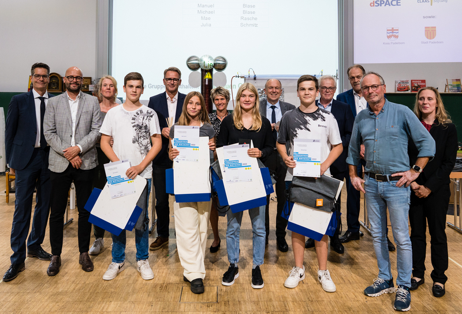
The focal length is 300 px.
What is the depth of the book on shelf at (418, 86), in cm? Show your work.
Edge pixels: (410, 85), (426, 85)
Actual span ≈ 31.2 cm
Span in the image = 426 - 410 = 16 px
Depth = focal length × actual span / span in the image = 300 × 31.2 / 16 = 585.0 cm
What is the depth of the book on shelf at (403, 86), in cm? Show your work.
Edge pixels: (394, 86), (410, 86)
Actual span ≈ 31.3 cm
Span in the image = 410 - 394 = 16 px
Depth = focal length × actual span / span in the image = 300 × 31.3 / 16 = 586.9 cm
